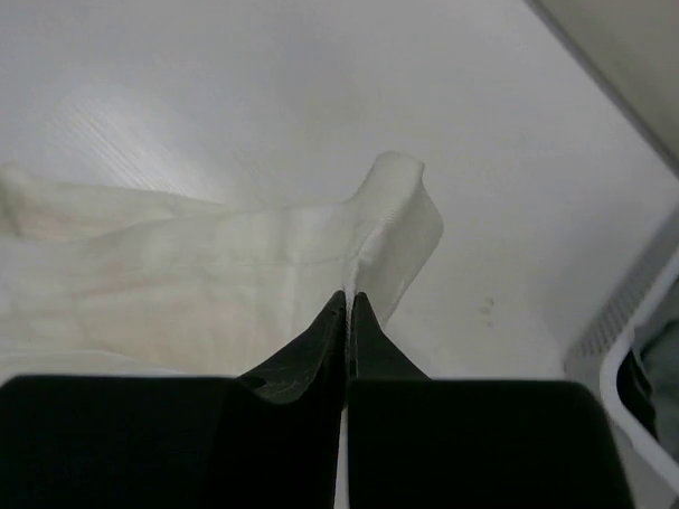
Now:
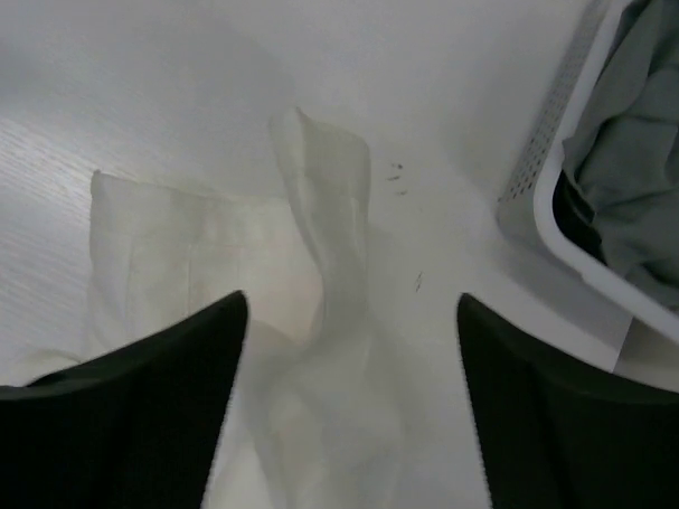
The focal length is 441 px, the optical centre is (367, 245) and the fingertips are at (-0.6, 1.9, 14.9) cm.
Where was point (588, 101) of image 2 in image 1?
[662, 300]
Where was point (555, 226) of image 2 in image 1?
[615, 392]
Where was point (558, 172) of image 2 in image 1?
[627, 350]
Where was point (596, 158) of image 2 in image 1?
[662, 345]
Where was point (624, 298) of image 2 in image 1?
[669, 474]
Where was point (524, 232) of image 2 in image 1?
[586, 385]
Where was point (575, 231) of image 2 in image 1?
[633, 400]
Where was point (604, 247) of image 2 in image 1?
[657, 423]
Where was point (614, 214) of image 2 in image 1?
[673, 395]
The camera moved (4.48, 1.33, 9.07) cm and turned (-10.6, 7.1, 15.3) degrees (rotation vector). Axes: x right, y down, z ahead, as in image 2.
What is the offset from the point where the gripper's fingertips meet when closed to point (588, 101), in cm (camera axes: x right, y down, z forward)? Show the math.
Same point in image 1: (662, 300)
Lens distortion: small
Without the rotation = (662, 300) rotated by (10.6, -7.1, -15.3) degrees = (585, 150)
Parallax in y = 150 - 101 = 49 px
Pixels from centre = 150 - 245 = -95 px
Depth = (focal length * move down - pixels from centre * move ahead) / parallax = (441 * 1.33 - (-95) * 9.07) / 49 = (586.53 - (-861.65)) / 49 = 1448.18 / 49 = 29.6 cm
Right of the camera ~ 15.0 cm
Down from the camera ~ -9.8 cm
From the fingertips = (right, down, depth) - fingertips = (15.0, -9.8, 29.6) - (-0.6, 1.9, 14.9) = (15.6, -11.7, 14.7) cm
Between the fingers? no
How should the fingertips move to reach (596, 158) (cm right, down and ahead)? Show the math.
Same point in image 1: (662, 345)
Lens distortion: small
Without the rotation = (662, 345) rotated by (10.6, -7.1, -15.3) degrees = (591, 191)
Parallax in y = 191 - 158 = 33 px
Pixels from centre = 191 - 245 = -54 px
Depth = (focal length * move down - pixels from centre * move ahead) / parallax = (441 * 1.33 - (-54) * 9.07) / 33 = (586.53 - (-489.78)) / 33 = 1076.31 / 33 = 32.6 cm
Right of the camera ~ 17.1 cm
Down from the camera ~ -6.5 cm
From the fingertips = (right, down, depth) - fingertips = (17.1, -6.5, 32.6) - (-0.6, 1.9, 14.9) = (17.7, -8.4, 17.7) cm
Between the fingers? no
